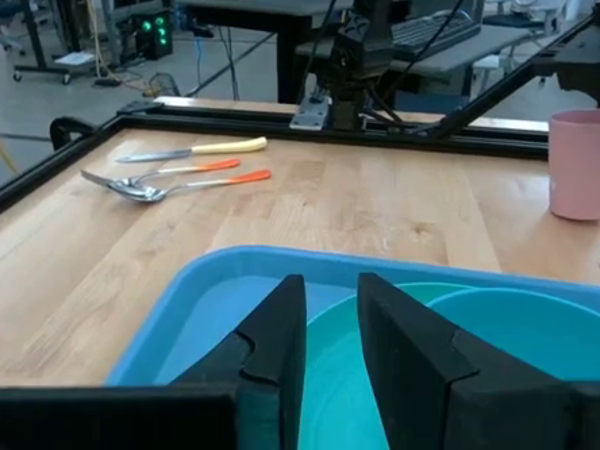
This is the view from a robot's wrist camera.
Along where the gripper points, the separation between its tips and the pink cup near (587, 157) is thirteen inches.
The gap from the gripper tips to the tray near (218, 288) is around eleven inches.
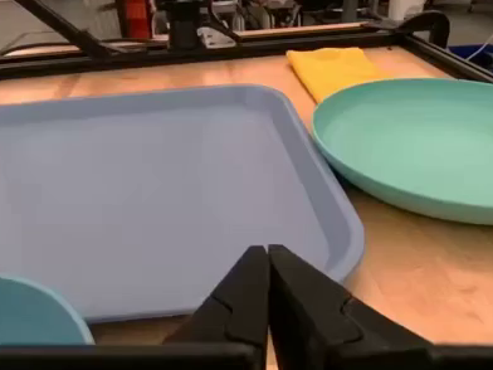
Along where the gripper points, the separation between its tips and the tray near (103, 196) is ten inches.
